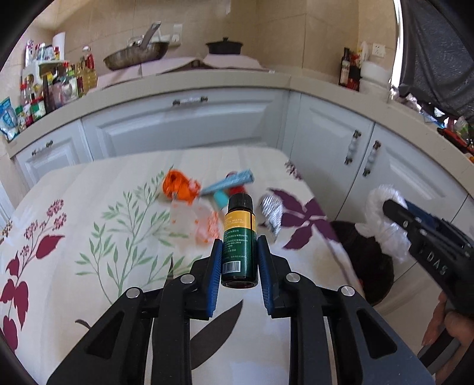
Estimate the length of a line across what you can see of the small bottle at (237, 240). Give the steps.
Real span ≈ 2.1 cm
Edges: (223, 240), (256, 240)
Apparent span = 256 - 223 = 33 px
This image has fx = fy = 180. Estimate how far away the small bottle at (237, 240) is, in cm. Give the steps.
Depth = focal length × real span / apparent span = 180 × 2.1 / 33 = 11.5 cm
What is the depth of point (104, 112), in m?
0.413
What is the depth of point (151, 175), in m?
0.314
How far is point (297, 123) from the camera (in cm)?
68.1
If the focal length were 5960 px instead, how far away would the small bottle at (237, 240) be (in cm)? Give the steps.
Depth = focal length × real span / apparent span = 5960 × 2.1 / 33 = 379.3 cm
